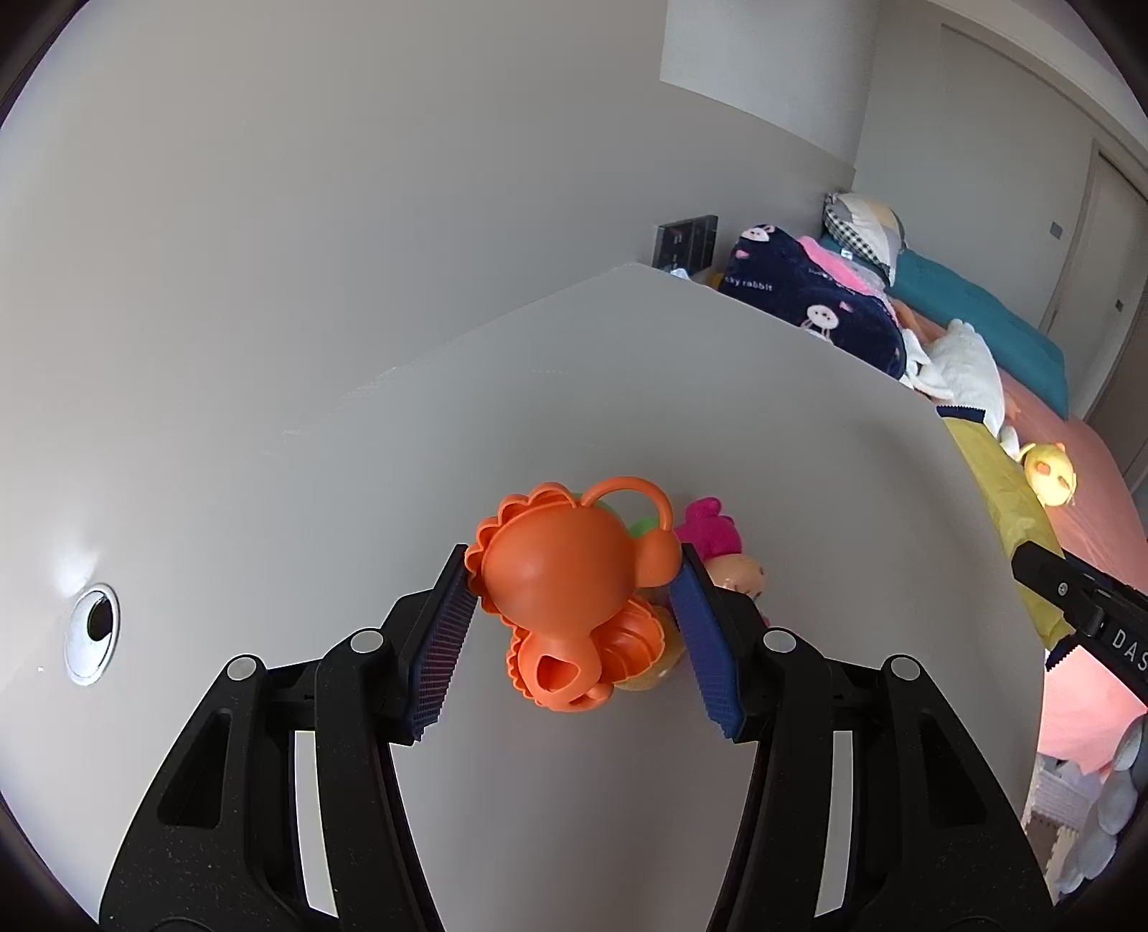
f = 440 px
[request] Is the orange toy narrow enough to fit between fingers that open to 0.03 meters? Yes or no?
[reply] No
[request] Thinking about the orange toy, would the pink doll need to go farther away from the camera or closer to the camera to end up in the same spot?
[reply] Closer
